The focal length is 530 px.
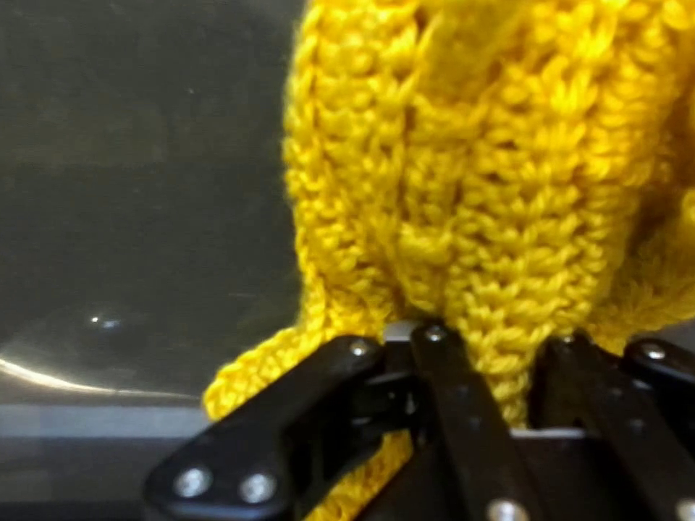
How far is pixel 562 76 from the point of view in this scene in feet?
0.331

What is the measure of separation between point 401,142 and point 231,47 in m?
0.064

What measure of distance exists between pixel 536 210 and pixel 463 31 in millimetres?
39

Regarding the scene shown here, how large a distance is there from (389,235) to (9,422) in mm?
158

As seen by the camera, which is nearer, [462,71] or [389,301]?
[462,71]

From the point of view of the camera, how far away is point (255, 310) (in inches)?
7.06

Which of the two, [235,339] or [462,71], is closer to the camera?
[462,71]

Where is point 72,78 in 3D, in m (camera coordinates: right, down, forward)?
(-0.075, -0.050, 0.149)

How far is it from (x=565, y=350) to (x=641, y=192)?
0.039 metres

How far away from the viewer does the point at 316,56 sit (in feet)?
0.378

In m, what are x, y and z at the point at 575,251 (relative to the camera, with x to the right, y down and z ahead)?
(0.051, -0.002, 0.115)

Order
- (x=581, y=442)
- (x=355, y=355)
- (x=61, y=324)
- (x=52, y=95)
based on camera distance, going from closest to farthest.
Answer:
1. (x=581, y=442)
2. (x=355, y=355)
3. (x=52, y=95)
4. (x=61, y=324)

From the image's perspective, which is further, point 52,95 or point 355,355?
point 52,95

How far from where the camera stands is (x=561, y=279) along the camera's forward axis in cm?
11.7

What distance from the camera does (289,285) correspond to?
176 mm

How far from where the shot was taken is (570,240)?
115mm

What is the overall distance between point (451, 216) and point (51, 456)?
175 mm

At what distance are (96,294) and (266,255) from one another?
0.056 m

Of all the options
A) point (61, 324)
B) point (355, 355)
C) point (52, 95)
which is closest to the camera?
point (355, 355)

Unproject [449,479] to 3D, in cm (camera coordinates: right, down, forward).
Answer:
(1.5, 3.2, 7.7)

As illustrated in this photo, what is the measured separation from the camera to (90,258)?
17.0cm

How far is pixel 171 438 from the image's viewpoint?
0.199 m

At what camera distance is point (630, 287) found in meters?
0.128
